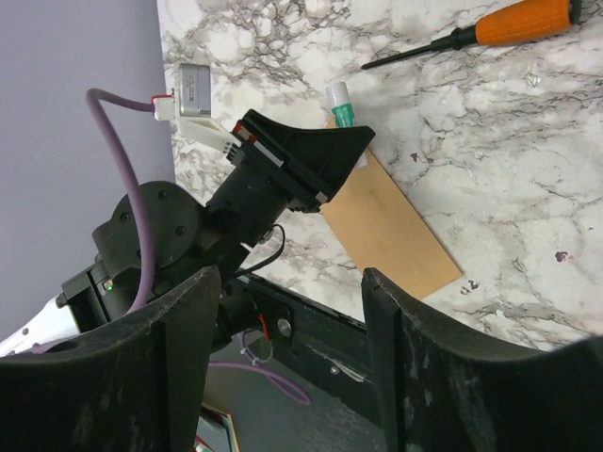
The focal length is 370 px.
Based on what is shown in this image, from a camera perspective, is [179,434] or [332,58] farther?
[332,58]

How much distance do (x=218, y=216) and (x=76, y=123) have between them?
522 mm

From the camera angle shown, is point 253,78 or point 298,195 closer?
point 298,195

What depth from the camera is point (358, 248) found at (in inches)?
17.38

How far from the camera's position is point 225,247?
0.914ft

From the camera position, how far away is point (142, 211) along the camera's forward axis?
0.727ft

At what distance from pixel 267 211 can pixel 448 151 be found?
179 mm

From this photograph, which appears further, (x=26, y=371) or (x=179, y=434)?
(x=179, y=434)

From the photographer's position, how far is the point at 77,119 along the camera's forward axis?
0.639 meters

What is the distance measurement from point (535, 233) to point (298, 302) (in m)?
0.328

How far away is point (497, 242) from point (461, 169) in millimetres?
73

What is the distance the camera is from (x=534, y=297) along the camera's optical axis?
31.6 cm

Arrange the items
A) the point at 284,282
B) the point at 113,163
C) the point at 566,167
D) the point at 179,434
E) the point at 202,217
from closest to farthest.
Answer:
the point at 179,434 < the point at 202,217 < the point at 566,167 < the point at 284,282 < the point at 113,163

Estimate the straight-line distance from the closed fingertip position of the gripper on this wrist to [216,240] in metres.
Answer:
0.120

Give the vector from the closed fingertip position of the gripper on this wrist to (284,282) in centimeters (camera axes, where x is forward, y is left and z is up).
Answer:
(41.1, 2.5, -6.1)

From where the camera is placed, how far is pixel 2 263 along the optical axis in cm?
60.7

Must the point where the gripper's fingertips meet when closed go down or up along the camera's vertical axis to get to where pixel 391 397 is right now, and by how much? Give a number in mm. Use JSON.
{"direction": "down", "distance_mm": 25}

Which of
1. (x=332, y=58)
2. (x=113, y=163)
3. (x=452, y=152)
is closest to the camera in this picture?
(x=452, y=152)

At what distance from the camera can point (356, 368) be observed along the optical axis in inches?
19.14

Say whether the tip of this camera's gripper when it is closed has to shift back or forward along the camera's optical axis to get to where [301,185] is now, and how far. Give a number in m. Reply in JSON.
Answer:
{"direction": "forward", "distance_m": 0.150}

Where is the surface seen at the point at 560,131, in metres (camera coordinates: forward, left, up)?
(0.278, -0.195, 0.074)

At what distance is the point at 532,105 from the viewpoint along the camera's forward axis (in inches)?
11.32

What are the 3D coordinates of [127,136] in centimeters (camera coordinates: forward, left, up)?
(70.1, 33.8, 17.7)

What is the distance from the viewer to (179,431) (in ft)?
0.325

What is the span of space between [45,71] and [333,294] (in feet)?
1.911

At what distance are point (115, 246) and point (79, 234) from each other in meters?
0.547

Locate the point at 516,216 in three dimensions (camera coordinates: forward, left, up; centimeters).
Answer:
(31.3, -18.1, 1.1)
